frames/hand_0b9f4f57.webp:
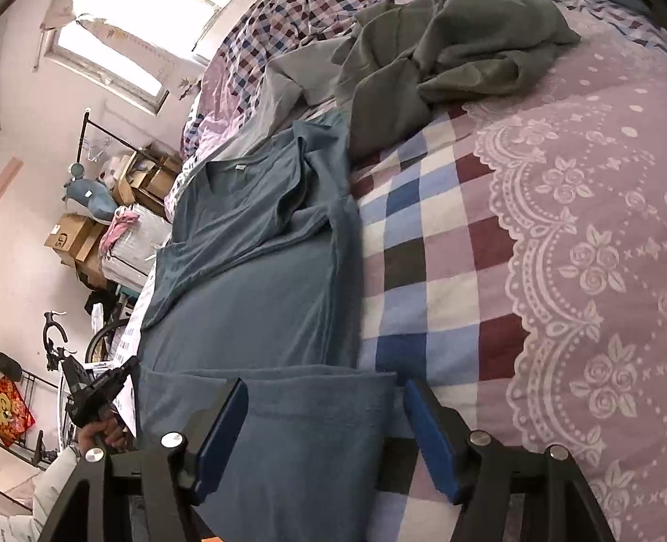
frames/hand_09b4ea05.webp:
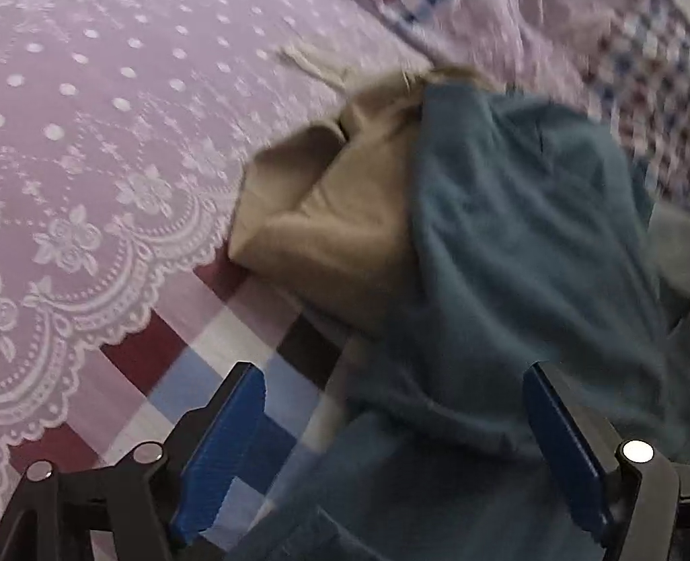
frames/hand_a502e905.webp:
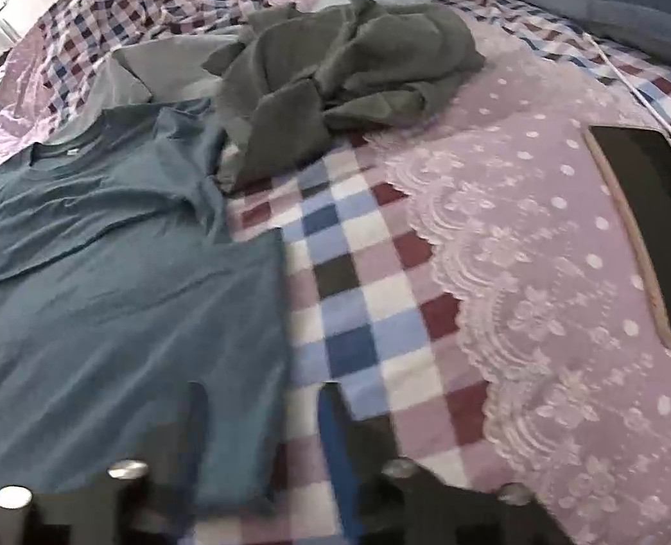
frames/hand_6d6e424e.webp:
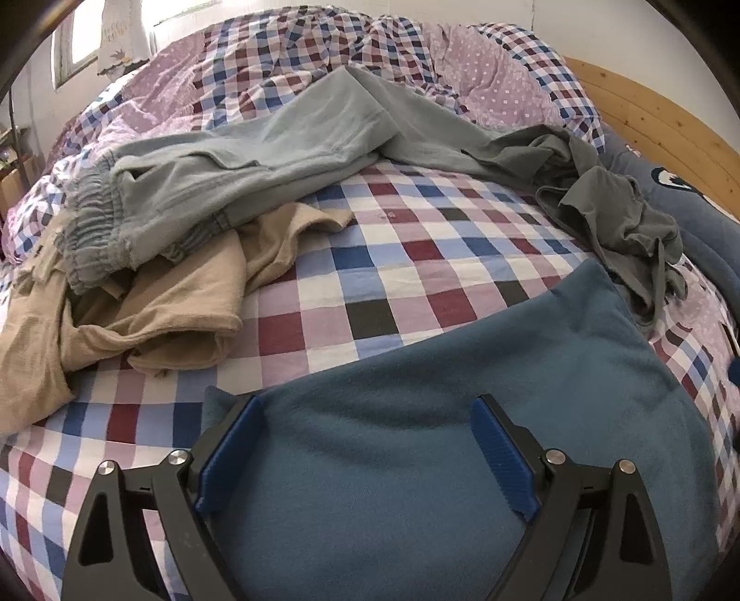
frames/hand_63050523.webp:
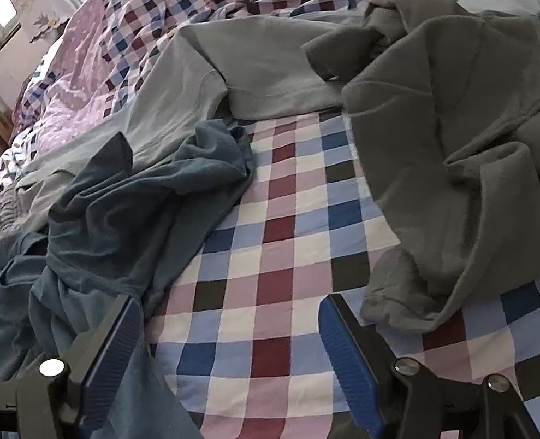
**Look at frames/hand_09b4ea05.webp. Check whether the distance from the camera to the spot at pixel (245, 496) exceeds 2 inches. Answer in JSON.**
{"value": true}

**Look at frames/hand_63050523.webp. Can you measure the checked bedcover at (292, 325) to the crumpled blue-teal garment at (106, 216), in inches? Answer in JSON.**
{"value_in": 6.8}

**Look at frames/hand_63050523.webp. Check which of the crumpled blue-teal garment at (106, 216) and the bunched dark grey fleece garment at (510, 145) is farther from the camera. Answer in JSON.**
{"value": "crumpled blue-teal garment"}

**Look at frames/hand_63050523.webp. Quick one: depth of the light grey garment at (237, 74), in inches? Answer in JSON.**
{"value_in": 15.3}

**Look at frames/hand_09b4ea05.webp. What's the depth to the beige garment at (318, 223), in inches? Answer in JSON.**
{"value_in": 6.7}

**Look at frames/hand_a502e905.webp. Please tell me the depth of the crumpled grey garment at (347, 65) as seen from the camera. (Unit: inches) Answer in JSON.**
{"value_in": 12.5}

